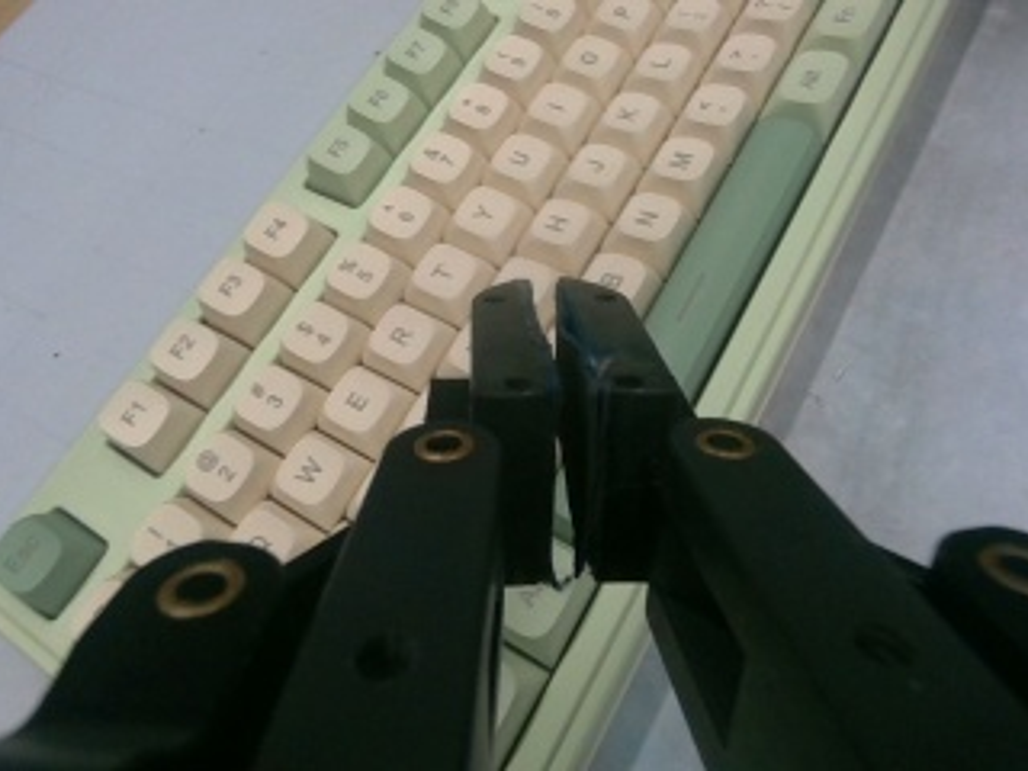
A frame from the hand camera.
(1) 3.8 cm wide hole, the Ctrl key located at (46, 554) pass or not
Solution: Yes.
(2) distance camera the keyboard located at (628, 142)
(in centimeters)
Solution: Around 18 cm.
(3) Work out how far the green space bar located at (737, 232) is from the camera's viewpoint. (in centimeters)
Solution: Around 16 cm.
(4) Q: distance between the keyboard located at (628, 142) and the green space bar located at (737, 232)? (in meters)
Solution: Around 0.04 m.
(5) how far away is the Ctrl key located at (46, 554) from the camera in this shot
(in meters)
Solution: Around 0.15 m.
